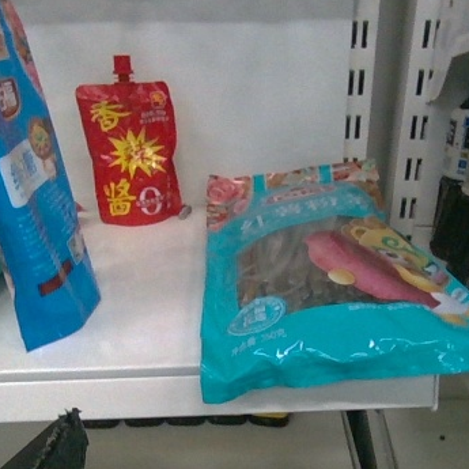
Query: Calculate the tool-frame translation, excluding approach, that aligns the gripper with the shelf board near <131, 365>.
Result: left: 9.4 centimetres, down: 15.6 centimetres
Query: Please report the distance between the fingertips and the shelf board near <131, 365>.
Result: 29.8 centimetres
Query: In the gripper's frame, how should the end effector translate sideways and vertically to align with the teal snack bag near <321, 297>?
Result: right: 3.8 centimetres, down: 11.5 centimetres
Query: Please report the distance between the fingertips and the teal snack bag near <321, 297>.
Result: 28.5 centimetres
